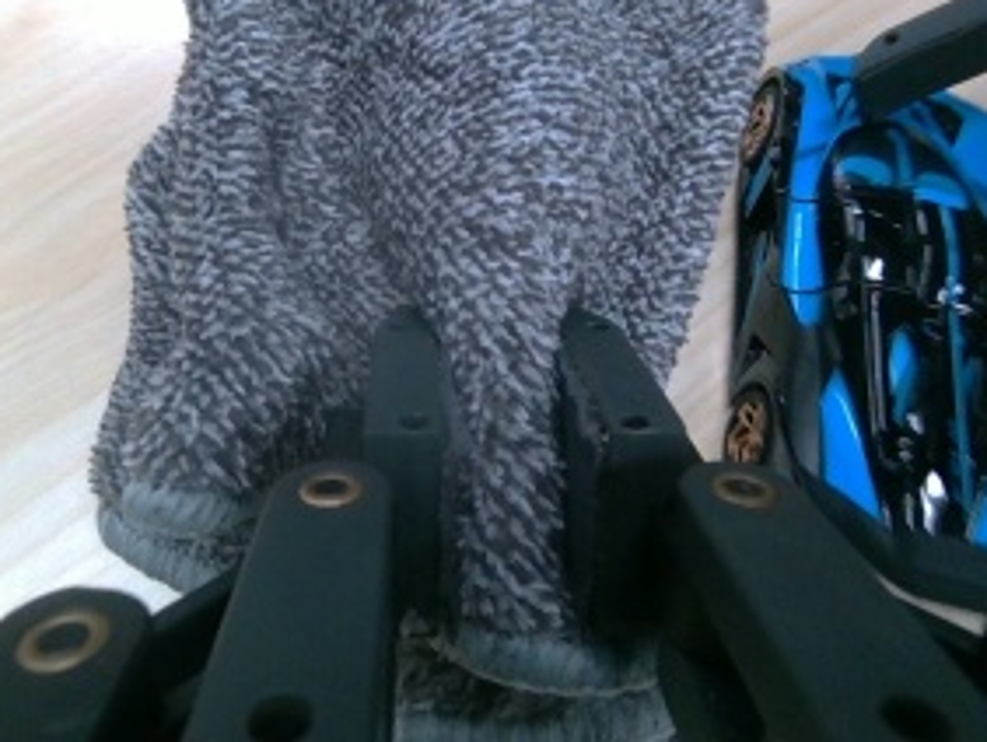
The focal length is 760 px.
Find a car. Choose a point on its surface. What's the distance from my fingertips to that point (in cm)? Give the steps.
Where the fingertips would meet: at (481, 372), depth ≈ 11.4 cm
Car: at (887, 365), depth ≈ 16.1 cm
Forward = object depth - fingertip depth = 16.1 - 11.4 = 4.7 cm
Right of the fingertips ≈ 9.1 cm
Down from the fingertips ≈ 0.2 cm
Distance = sqrt(forward^2 + right^2 + down^2) = sqrt(4.7^2 + 9.1^2 + 0.2^2) = 10.2 cm
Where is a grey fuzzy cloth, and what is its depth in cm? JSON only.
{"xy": [446, 138], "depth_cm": 8.5}
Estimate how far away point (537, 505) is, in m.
0.08
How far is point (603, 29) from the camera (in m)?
0.10
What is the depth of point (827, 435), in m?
0.15
